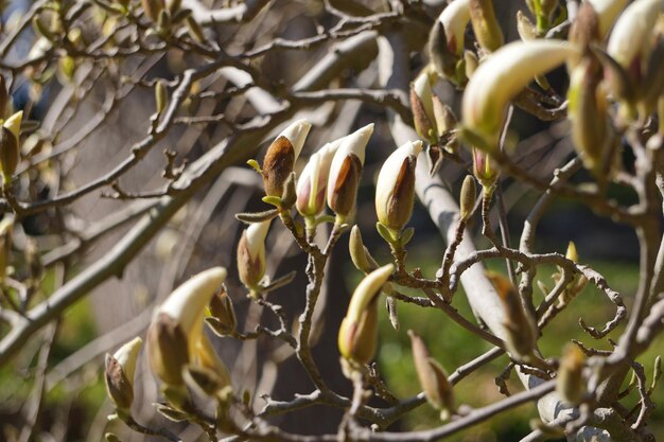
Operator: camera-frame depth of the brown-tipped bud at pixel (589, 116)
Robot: 56.9 centimeters
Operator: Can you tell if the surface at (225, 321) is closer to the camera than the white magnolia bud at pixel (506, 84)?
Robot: no
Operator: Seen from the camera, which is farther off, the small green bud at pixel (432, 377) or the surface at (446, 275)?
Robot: the surface at (446, 275)
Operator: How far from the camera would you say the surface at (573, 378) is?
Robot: 60.0 centimeters
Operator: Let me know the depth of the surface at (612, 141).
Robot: 58.1 centimeters
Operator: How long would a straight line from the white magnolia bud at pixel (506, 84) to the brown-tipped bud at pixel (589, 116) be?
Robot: 4.0 centimeters
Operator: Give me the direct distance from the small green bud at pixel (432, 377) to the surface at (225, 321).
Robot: 20.2 centimeters
